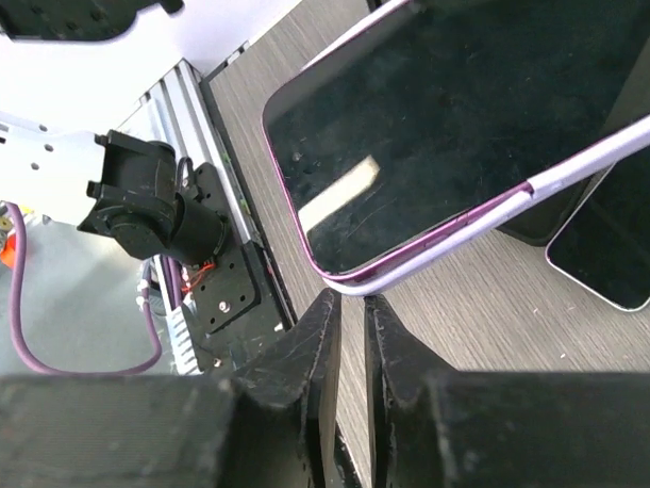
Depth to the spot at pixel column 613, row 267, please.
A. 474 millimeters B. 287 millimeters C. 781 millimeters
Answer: B
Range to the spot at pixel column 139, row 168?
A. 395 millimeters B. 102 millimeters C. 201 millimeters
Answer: A
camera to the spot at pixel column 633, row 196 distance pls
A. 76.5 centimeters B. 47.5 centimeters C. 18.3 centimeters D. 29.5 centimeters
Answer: D
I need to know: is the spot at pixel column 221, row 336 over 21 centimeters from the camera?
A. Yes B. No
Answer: A
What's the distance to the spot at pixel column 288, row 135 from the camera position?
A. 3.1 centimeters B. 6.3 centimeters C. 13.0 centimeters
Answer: C
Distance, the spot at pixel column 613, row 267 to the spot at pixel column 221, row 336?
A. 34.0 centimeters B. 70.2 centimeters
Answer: A
